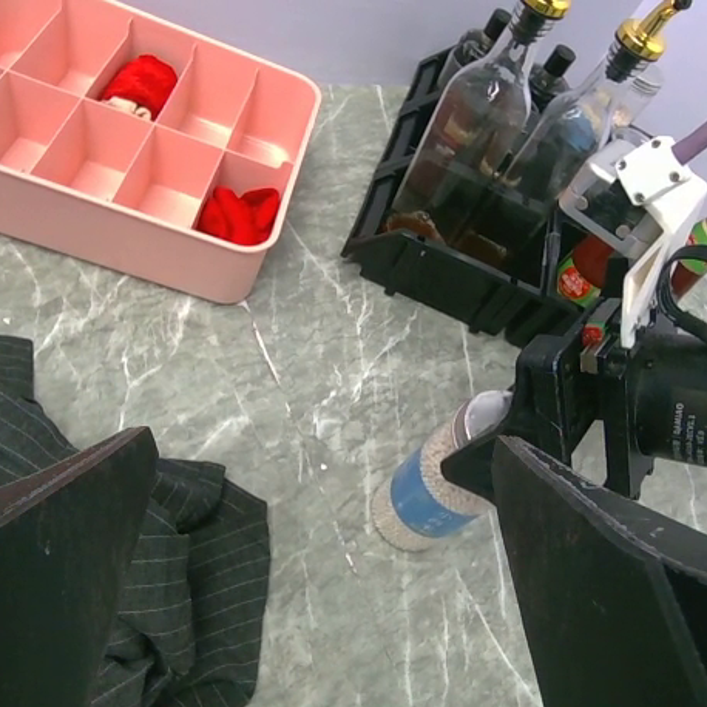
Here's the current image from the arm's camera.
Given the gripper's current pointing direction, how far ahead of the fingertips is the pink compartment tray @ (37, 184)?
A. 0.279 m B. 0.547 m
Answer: A. 0.279 m
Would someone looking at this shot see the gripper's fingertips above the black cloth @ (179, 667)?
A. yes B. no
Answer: A. yes
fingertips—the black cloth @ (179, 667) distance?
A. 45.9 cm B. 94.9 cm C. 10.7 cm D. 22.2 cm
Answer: D. 22.2 cm
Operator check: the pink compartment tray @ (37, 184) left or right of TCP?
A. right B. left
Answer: B. left
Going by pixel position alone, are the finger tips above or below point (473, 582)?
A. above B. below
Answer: A. above
